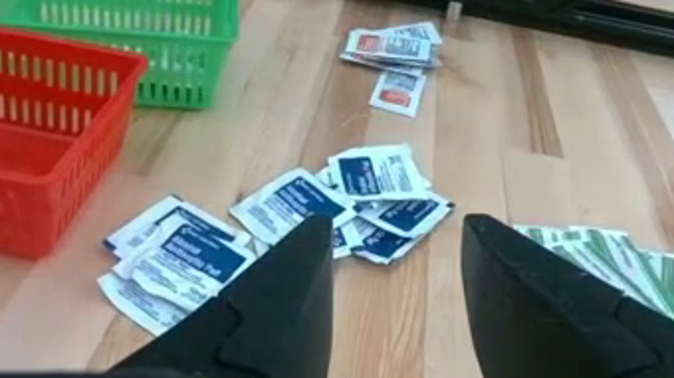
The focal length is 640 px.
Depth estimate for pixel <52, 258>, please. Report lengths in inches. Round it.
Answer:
12 inches
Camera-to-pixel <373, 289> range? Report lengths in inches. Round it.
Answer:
12 inches
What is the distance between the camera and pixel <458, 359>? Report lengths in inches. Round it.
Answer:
11 inches
